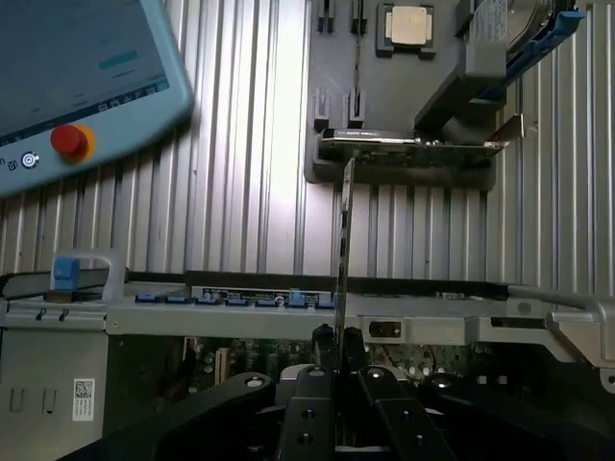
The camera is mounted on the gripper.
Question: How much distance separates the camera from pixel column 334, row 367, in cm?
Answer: Roughly 11.8 centimeters.

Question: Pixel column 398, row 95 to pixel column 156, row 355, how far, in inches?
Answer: Roughly 13.8 inches.

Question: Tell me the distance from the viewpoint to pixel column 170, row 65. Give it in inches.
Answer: Roughly 14.8 inches.

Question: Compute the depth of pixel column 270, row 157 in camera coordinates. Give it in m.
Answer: Roughly 0.408 meters.

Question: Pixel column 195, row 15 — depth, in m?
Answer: Roughly 0.419 meters.

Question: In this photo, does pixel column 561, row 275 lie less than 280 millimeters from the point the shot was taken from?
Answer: No.

